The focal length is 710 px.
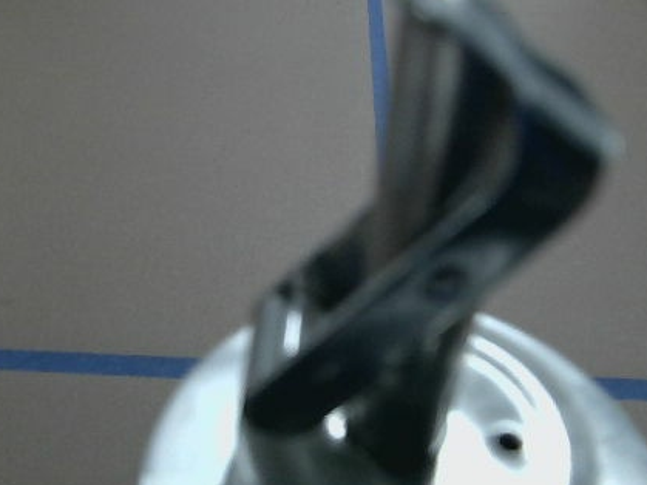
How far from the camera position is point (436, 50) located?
0.350 ft

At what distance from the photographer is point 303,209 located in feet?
1.15

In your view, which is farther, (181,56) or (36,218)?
(181,56)

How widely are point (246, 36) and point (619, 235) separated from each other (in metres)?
0.26

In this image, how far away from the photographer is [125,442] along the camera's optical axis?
0.823ft

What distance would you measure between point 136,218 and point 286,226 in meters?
0.07

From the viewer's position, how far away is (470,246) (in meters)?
0.11

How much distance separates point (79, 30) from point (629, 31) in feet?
1.23

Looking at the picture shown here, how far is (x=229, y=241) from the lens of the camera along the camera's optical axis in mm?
331

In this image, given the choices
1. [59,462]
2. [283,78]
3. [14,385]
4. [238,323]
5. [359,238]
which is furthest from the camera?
[283,78]

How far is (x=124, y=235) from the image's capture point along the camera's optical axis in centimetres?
32.9

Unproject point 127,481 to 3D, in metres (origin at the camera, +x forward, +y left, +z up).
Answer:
(0.240, 0.068, -0.082)

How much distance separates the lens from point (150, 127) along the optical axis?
393mm

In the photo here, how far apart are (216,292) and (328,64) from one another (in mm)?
204

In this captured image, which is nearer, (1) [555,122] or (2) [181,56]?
(1) [555,122]

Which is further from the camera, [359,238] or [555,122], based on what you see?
[359,238]

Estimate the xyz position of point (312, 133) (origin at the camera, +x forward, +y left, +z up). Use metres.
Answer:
(0.398, 0.006, 0.060)

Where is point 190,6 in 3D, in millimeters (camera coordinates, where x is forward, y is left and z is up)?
(497, 91, 161)

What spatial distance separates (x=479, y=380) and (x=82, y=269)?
0.670 feet

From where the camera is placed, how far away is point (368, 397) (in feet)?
0.45

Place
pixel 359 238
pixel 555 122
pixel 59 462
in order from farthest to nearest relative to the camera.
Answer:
pixel 59 462
pixel 359 238
pixel 555 122

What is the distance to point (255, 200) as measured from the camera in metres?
0.35

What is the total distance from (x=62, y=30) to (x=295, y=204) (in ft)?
0.73
